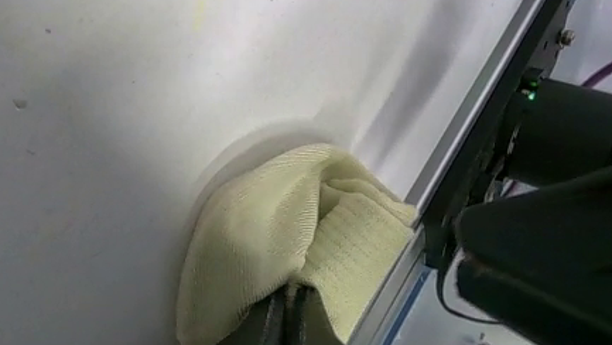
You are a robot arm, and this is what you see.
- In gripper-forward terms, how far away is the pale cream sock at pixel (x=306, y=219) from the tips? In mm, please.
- Looks like 10 mm.
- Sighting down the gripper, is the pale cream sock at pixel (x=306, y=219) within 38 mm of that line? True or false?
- True.
